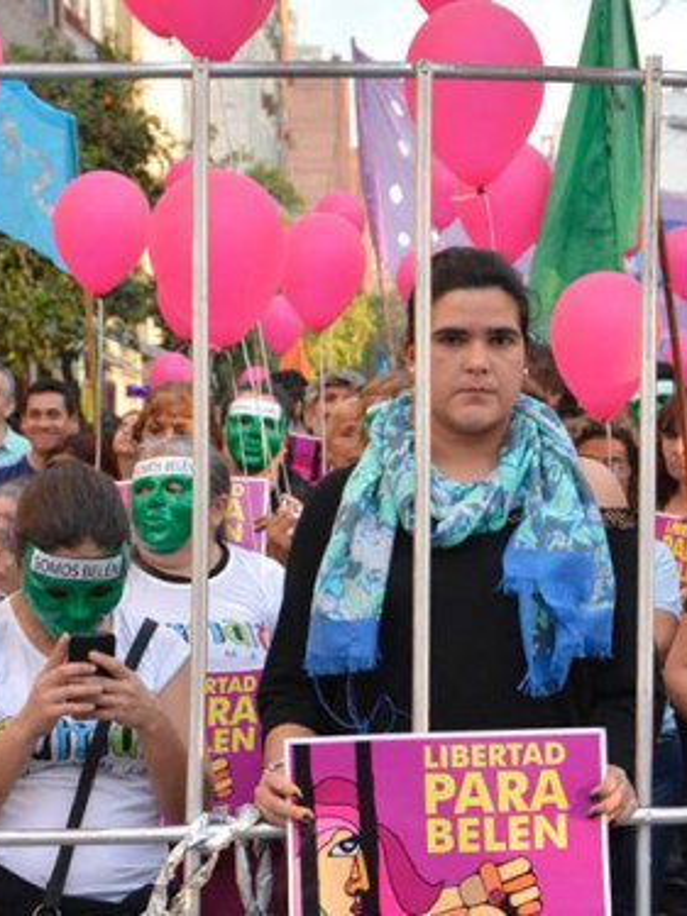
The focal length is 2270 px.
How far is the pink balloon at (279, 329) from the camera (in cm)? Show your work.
Endpoints: (269, 303), (299, 345)
True size ≈ 26.5 cm
Size in pixels = √((299 − 269)² + (345 − 303)²) = 52 px
Distance = focal length × true size / size in pixels = 2270 × 26.5 / 52 = 1156.8 cm
